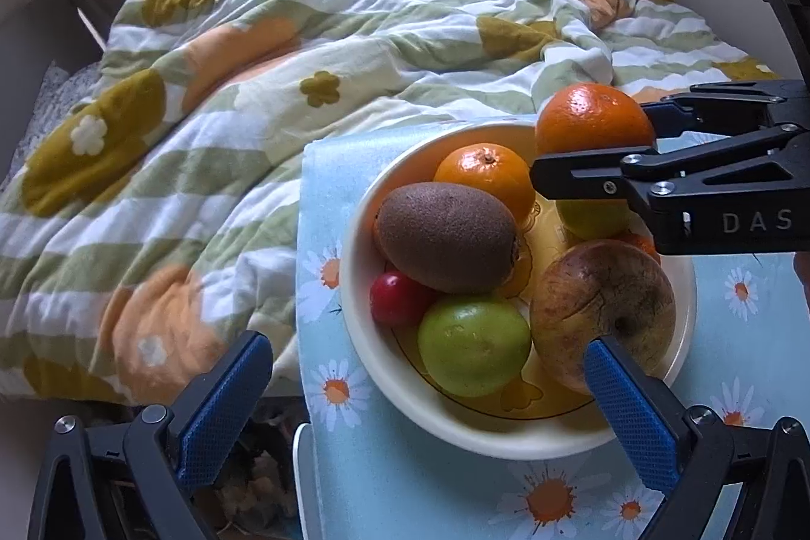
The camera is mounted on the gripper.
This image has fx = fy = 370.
Grasp planning: width of the green apple at pixel [474, 340]? -> 4.9 centimetres
how wide is the kiwi at pixel [451, 237], more than 10 centimetres? (yes/no) -> no
depth check: the red fruit at pixel [397, 299] vs the big orange at pixel [585, 116], which is farther -> the red fruit
Give me the depth of the kiwi at pixel [451, 237]. -> 15.3 centimetres
